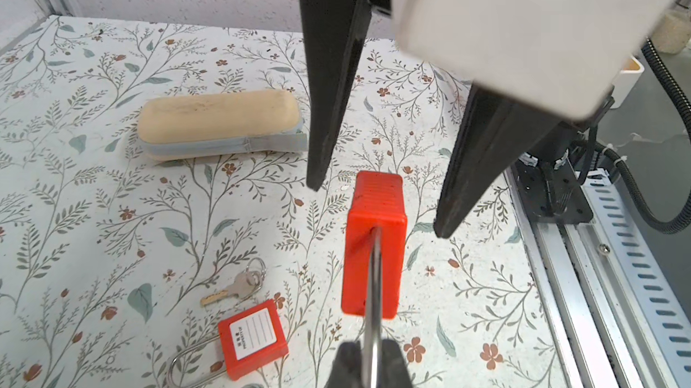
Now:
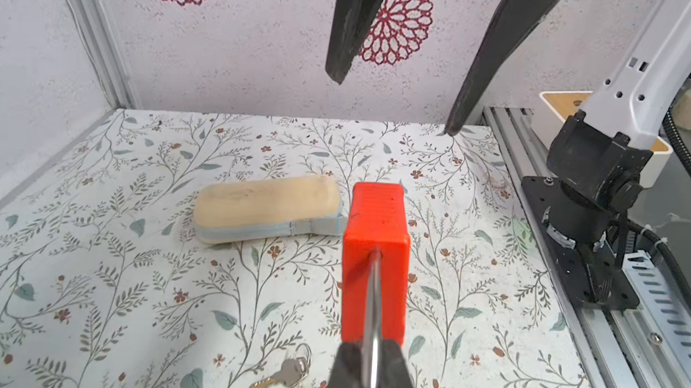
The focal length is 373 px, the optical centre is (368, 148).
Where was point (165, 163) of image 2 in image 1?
[107, 76]
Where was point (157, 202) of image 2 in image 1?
[100, 117]
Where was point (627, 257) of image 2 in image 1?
[589, 174]
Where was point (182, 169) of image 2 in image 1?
[128, 82]
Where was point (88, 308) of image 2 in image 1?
[24, 226]
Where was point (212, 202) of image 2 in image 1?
[160, 116]
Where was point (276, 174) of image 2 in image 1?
[233, 90]
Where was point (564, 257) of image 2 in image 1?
[525, 175]
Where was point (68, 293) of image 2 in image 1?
[2, 211]
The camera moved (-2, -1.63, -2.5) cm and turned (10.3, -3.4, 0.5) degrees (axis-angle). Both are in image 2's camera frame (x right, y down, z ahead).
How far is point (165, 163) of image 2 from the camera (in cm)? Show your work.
Same point in image 1: (107, 76)
Lens distortion: small
Without the rotation = (107, 76) rotated by (-10.3, 3.4, -0.5) degrees = (142, 147)
Parallax in x = 142 - 165 = -23 px
Pixels from centre = 142 - 368 = -226 px
Depth = (focal length · move right - pixels from centre · move ahead) / parallax = (373 · (-2) - (-226) · (-2.5)) / (-23) = (-746 - 565) / (-23) = -1311 / (-23) = 57.0 cm
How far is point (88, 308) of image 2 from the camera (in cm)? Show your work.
Same point in image 1: (24, 226)
Lens distortion: small, but non-square pixels can throw off triangulation
Depth ≈ 38.7 cm
